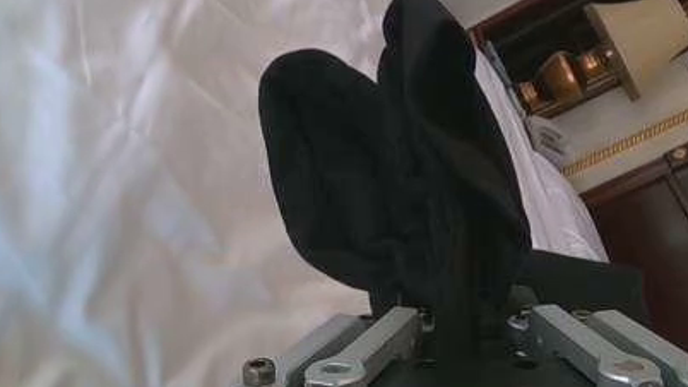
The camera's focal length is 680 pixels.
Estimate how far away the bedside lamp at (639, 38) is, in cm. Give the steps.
Actual size ~ 32.2 cm
Edges: (610, 53), (687, 15)
Size in pixels = sqrt((687 - 610)**2 + (53 - 15)**2) = 86 px
Distance = focal length * actual size / size in pixels = 680 * 32.2 / 86 = 254.6 cm
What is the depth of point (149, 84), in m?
0.392
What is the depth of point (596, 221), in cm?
237.9
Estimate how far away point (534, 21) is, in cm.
374.4
